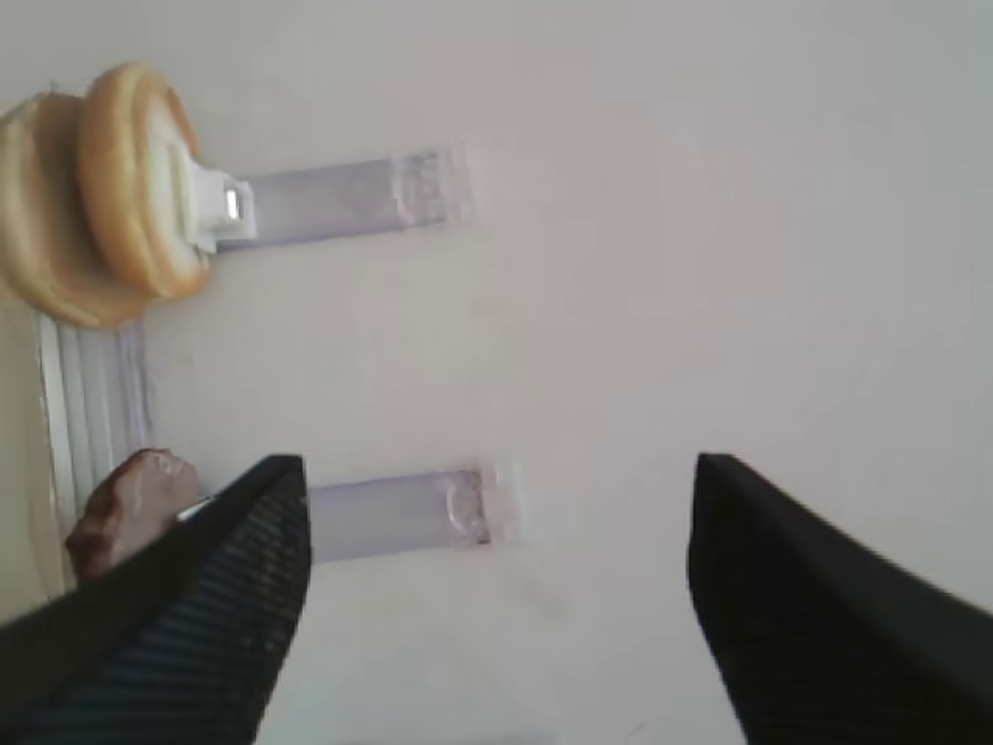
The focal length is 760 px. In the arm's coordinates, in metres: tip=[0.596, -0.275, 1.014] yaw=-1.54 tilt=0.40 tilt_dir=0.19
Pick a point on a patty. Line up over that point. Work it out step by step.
Patty: at (126, 503)
Spot straight below the gripper: (527, 409)
Gap right in the picture ≈ -0.143 m
Gap up in the picture ≈ -0.030 m
Picture right, in the arm's axes = (cos(yaw), sin(yaw)) = (cos(-1.54), sin(-1.54)) = (0.031, -1.000)
Picture up, in the arm's axes = (-sin(yaw), cos(yaw)) = (1.000, 0.031)
Move = gap right × picture right + gap up × picture up = -0.143 × (0.031, -1.000) + (-0.030) × (1.000, 0.031) = (-0.034, 0.142) m
New position = tip + move = (0.596, -0.275) + (-0.034, 0.142) = (0.562, -0.133) m
Length of the move = √((-0.034)² + 0.142²) = 0.146 m
Lined up to begin with (within 0.02 m)? 0.146 ≥ 0.02, so no
